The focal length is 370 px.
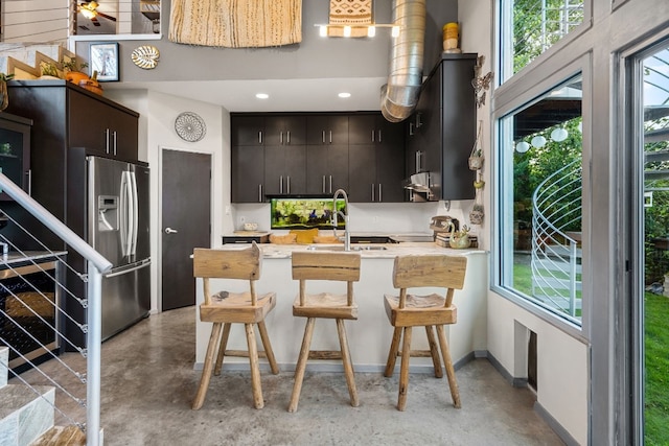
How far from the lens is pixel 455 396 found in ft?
7.63

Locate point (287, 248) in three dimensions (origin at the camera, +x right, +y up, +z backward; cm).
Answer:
(-42, -23, -334)

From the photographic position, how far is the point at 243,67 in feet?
13.1

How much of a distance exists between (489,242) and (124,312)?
3656mm

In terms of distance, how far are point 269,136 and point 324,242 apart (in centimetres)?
189

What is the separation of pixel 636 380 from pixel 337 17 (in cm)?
385

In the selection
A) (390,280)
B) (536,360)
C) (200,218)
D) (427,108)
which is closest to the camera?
(536,360)

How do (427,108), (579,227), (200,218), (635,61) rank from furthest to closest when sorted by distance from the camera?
1. (200,218)
2. (427,108)
3. (579,227)
4. (635,61)

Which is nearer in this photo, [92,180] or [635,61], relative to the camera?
[635,61]

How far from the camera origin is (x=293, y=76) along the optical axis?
4.01 metres

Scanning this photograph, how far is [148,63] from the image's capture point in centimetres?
403

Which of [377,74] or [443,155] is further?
[377,74]

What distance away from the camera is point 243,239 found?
5.02 m

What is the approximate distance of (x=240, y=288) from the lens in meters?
2.90

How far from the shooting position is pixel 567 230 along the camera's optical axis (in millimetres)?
2148

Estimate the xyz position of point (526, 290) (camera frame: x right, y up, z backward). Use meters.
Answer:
(1.37, -0.49, -2.63)

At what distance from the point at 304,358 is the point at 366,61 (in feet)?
10.2

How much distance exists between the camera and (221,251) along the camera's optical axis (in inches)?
85.9

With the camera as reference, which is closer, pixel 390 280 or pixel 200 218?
pixel 390 280

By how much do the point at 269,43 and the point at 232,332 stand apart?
297 cm

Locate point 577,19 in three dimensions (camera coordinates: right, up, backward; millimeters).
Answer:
(1313, 1101, -1981)

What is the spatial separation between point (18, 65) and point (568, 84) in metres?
4.53

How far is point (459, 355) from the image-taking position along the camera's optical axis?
9.61ft
